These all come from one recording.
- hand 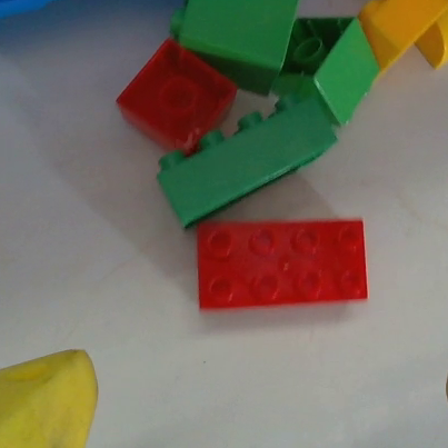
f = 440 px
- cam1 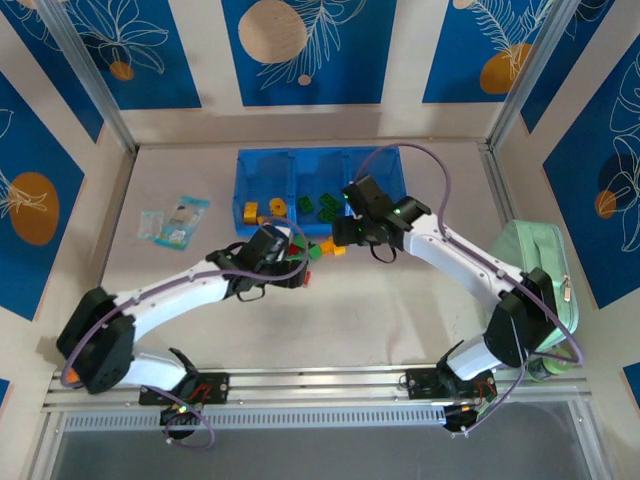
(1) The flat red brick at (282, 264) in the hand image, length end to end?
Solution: 63 mm
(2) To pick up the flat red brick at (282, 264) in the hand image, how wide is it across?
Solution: 30 mm
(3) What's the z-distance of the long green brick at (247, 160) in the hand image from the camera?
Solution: 150 mm
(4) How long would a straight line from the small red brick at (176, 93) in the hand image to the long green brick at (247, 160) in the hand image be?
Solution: 37 mm
